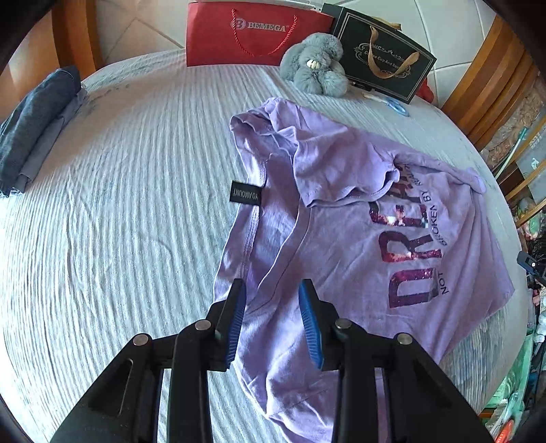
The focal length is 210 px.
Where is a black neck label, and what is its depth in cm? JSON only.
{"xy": [243, 193], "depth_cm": 15.8}
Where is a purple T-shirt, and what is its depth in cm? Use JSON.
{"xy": [387, 228], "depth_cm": 19.0}
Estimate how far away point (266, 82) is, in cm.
28.9
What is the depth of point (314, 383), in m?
0.12
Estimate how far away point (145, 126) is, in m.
0.21
